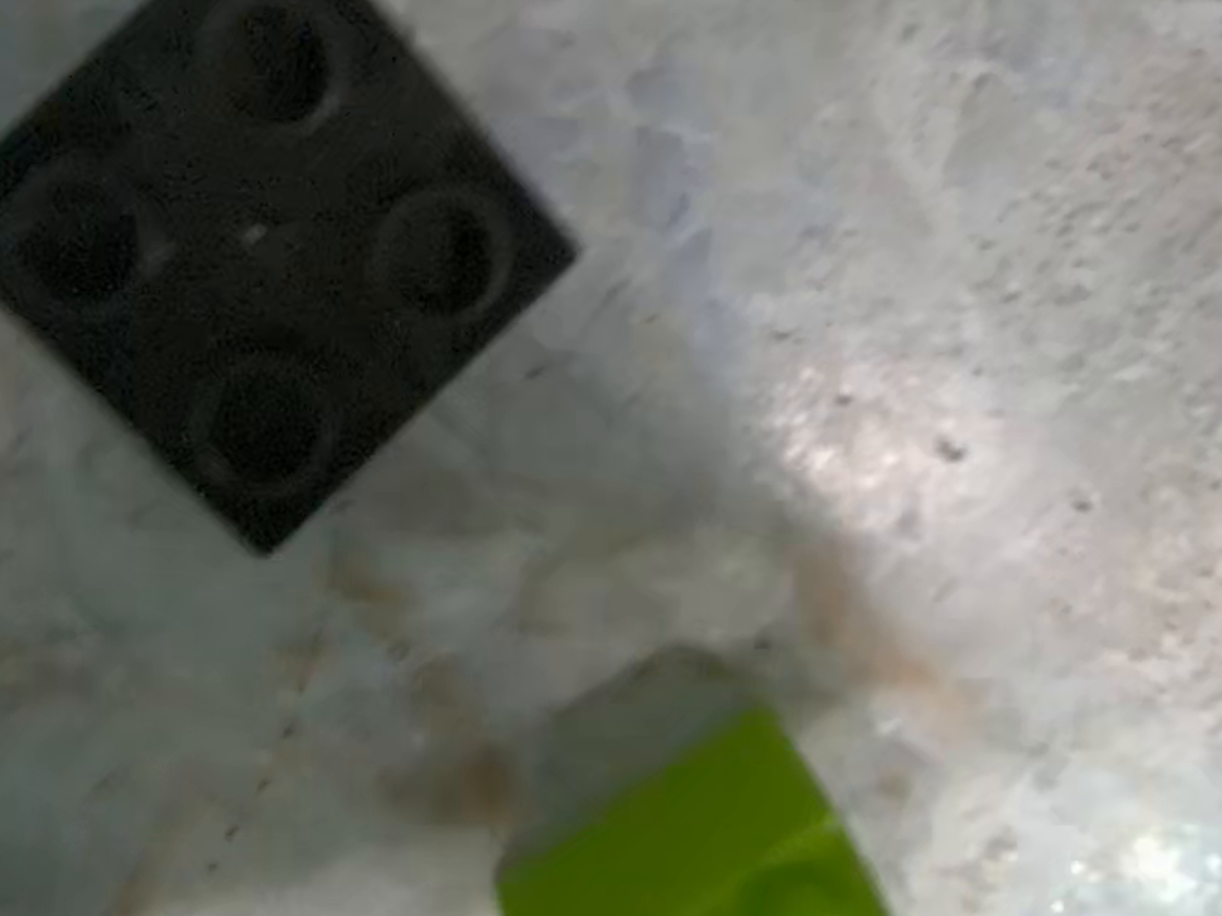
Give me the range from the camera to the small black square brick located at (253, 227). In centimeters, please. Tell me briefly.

Looks like 8.3 cm.

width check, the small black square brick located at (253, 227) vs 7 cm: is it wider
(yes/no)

No

